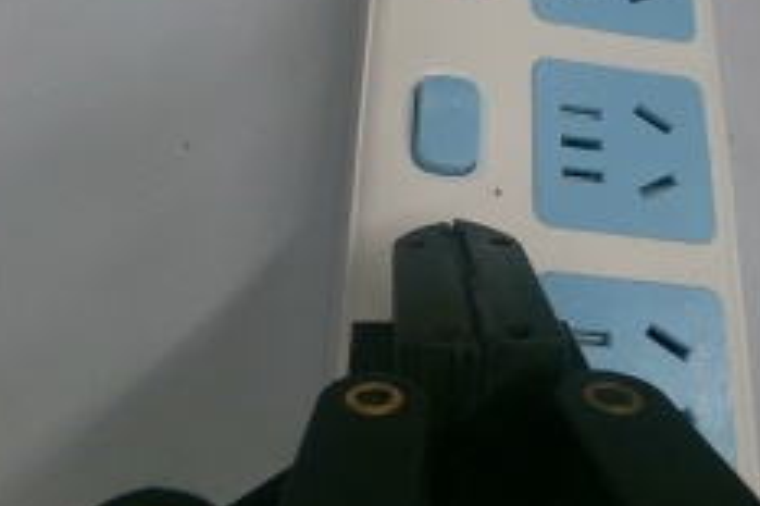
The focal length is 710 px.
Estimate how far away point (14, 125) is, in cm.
14.7
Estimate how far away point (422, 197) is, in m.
0.127
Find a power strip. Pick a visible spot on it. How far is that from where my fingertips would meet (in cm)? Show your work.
Where the fingertips would meet: at (445, 285), depth ~ 11.4 cm
Power strip: at (539, 122), depth ~ 13.3 cm
Ahead = object depth - fingertip depth = 13.3 - 11.4 = 1.9 cm
Right of the fingertips ~ 1.9 cm
Down from the fingertips ~ -2.9 cm
Distance = sqrt(ahead**2 + right**2 + down**2) = sqrt(1.9**2 + 1.9**2 + (-2.9)**2) = 4.0 cm
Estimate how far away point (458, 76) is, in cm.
13.4
